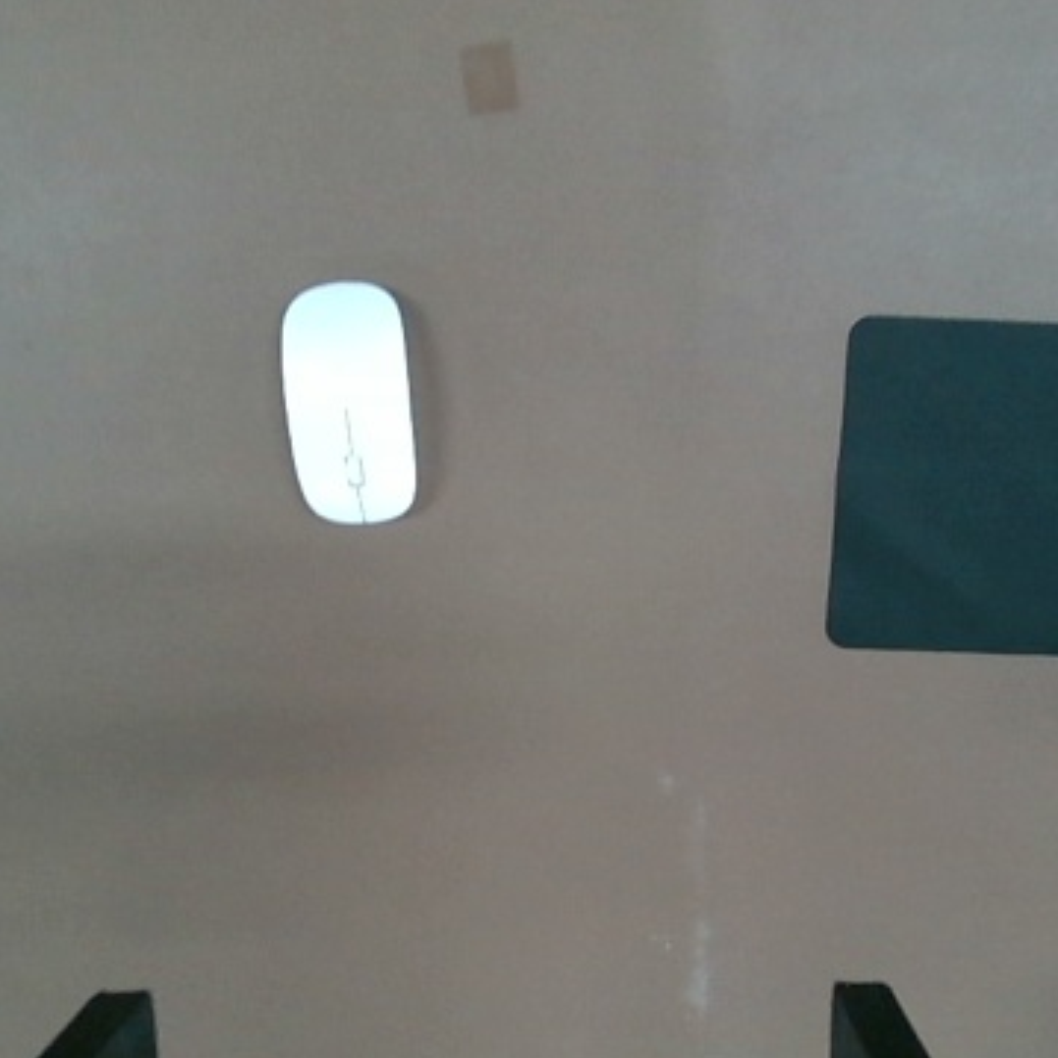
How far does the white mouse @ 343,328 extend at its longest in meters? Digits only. 0.112
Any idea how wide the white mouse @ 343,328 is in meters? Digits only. 0.058
